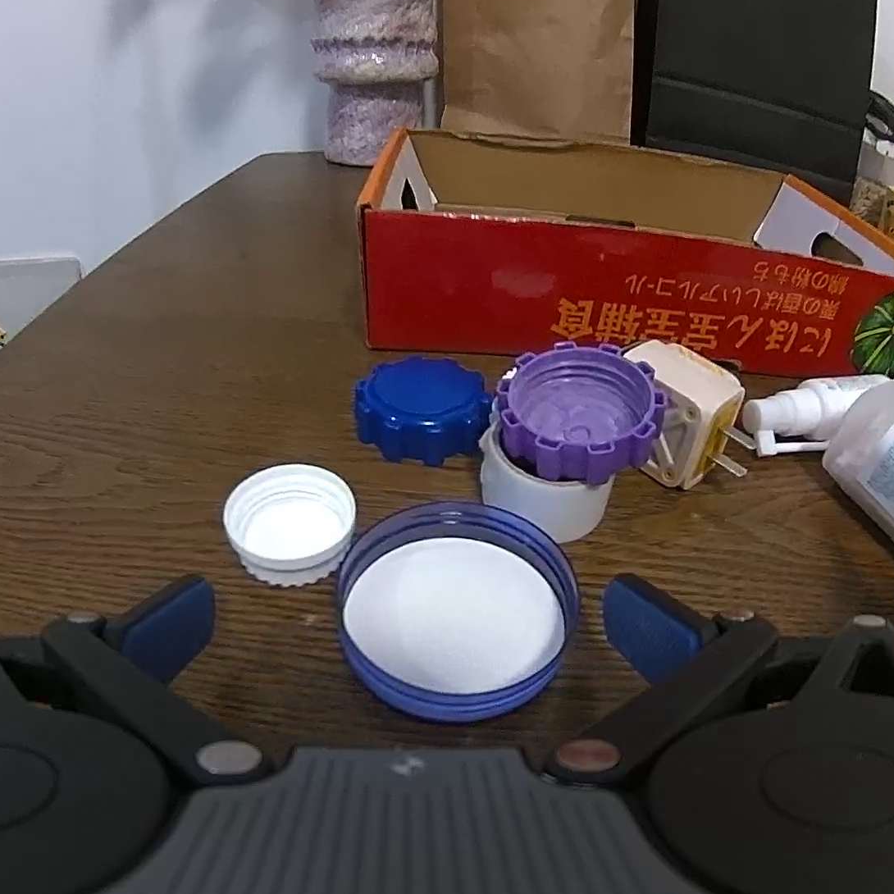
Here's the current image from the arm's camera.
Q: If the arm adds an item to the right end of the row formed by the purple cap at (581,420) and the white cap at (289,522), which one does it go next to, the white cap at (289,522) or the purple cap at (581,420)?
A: the purple cap
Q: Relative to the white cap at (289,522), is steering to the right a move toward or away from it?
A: away from
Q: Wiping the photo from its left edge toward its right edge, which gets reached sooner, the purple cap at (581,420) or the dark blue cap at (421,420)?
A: the dark blue cap
